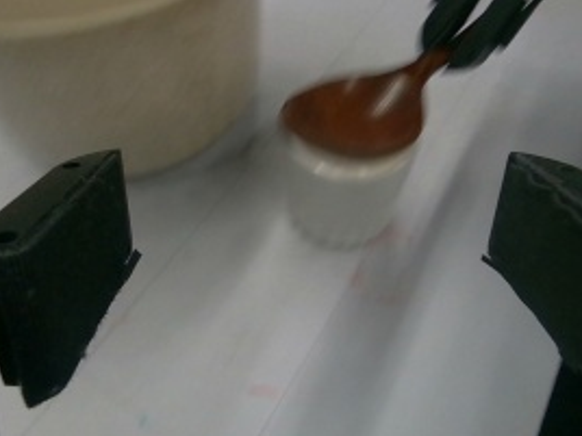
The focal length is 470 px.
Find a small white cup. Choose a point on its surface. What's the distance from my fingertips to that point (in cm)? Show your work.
Where the fingertips would meet: pixel (301, 201), depth ~ 10.8 cm
Small white cup: pixel (342, 194), depth ~ 22.0 cm
Forward = object depth - fingertip depth = 22.0 - 10.8 = 11.2 cm
Right of the fingertips ~ 2.4 cm
Down from the fingertips ~ -0.8 cm
Total distance = sqrt(forward**2 + right**2 + down**2) = sqrt(11.2**2 + 2.4**2 + (-0.8)**2) = 11.5 cm
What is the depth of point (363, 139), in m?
0.206
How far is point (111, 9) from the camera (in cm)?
16.9
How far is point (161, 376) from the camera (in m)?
0.232
